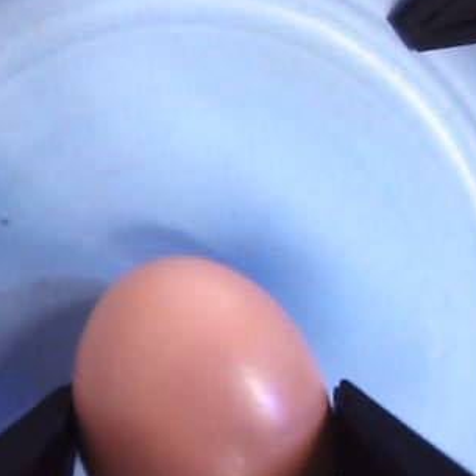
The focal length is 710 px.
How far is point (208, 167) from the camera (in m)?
0.153
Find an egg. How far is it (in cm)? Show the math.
Position in the image: (200, 392)
Opposite edges: (82, 447), (329, 411)
Size in the image = √((329 − 82)² + (447 − 411)²) = 250 px
Actual size ≈ 4.0 cm
Distance from the camera = focal length × actual size ÷ size in the image = 710 × 4.0 ÷ 250 = 11.4 cm
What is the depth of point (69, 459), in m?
0.113
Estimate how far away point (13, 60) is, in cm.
13.7
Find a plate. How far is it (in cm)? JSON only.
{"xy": [33, 77], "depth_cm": 13.8}
